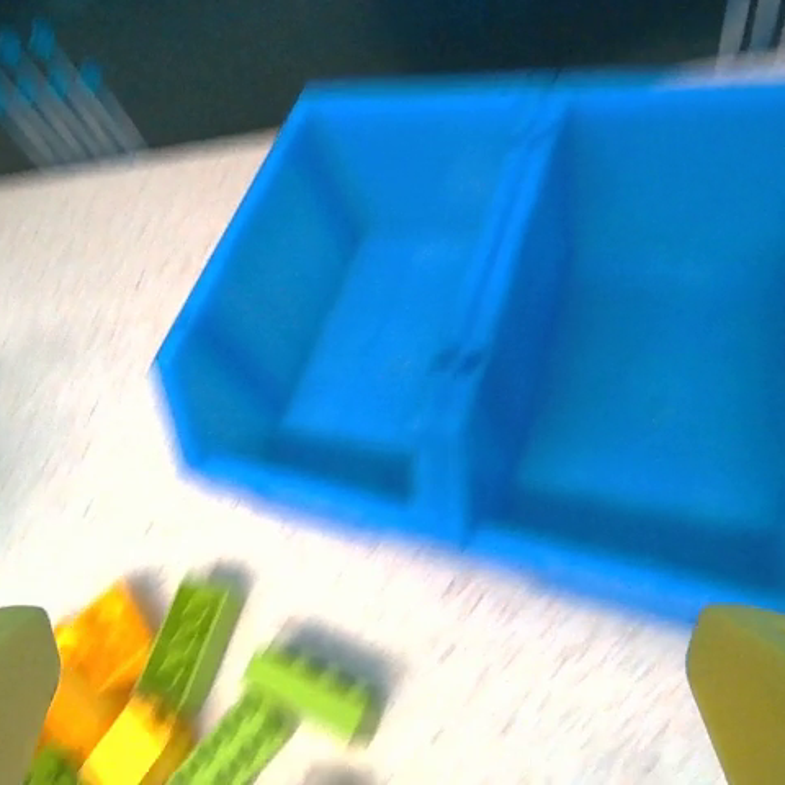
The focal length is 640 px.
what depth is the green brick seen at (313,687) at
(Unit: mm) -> Approximately 311 mm
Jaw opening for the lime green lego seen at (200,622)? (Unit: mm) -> Approximately 37 mm
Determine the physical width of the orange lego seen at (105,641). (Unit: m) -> Approximately 0.047 m
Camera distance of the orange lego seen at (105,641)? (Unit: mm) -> Approximately 355 mm
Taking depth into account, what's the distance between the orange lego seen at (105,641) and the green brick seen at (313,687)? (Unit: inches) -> Approximately 5.0 in
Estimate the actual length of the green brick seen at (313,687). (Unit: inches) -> Approximately 2.7 in
